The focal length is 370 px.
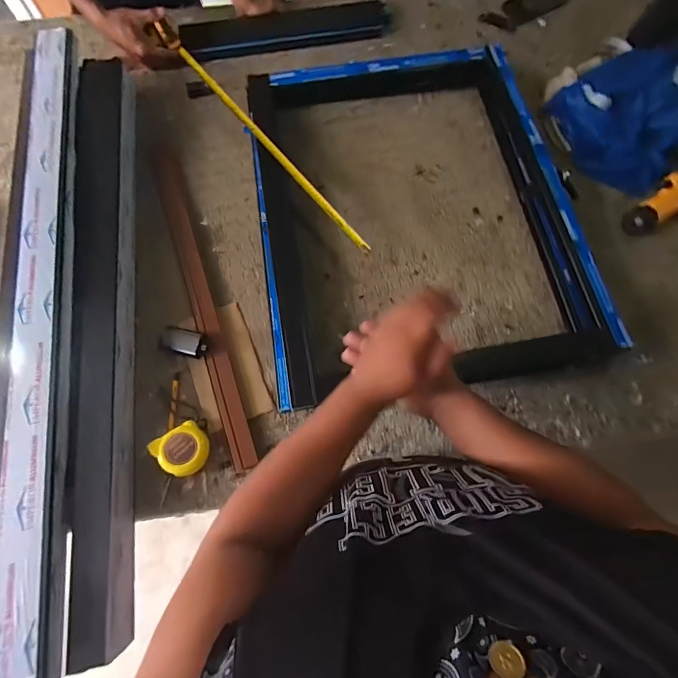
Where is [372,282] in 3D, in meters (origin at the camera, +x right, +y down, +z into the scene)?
(0.065, -0.110, 0.725)

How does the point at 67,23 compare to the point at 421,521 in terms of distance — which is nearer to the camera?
the point at 421,521

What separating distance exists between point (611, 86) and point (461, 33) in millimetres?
381

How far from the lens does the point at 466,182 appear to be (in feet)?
2.645

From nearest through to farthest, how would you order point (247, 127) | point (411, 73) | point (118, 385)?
point (118, 385)
point (247, 127)
point (411, 73)

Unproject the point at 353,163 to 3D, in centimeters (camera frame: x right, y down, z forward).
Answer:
(3.1, -37.9, 80.6)

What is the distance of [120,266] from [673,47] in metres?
1.202

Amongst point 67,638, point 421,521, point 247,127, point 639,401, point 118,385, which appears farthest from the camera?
point 247,127

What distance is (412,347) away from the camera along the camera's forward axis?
1.357 ft

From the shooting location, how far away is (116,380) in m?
0.589

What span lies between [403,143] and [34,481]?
911 mm

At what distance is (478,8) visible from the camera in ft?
3.089

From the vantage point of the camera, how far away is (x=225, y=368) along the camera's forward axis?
64.8 centimetres

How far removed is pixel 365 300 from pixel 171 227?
1.405 feet

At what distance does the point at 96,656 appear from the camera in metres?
0.451

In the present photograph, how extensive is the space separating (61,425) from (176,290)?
29.3 centimetres

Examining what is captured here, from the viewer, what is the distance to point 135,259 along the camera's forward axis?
2.396ft

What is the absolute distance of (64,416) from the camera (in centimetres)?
54.4

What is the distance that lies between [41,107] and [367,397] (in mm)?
834

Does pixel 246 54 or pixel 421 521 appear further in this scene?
pixel 246 54

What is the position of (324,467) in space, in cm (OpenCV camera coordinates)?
(-1.7, 14.7, 41.9)

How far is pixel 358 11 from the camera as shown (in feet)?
3.115

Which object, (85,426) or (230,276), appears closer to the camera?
(85,426)
